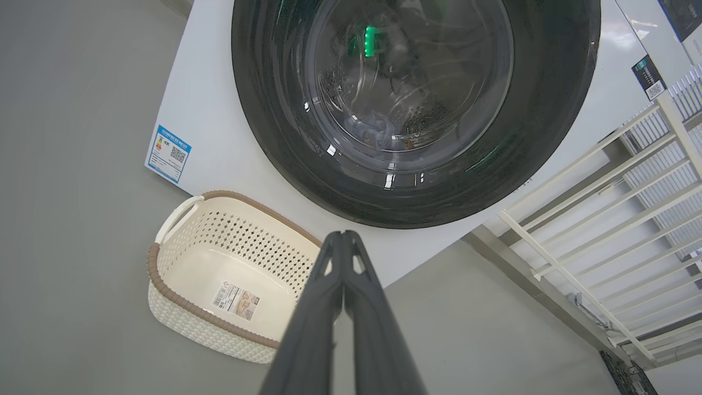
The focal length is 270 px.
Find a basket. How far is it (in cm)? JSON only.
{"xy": [232, 255], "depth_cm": 53.1}
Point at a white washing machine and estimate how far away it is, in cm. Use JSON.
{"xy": [371, 111], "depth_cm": 43.3}
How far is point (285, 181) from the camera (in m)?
0.483
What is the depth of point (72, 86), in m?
0.540
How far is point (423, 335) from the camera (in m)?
0.723
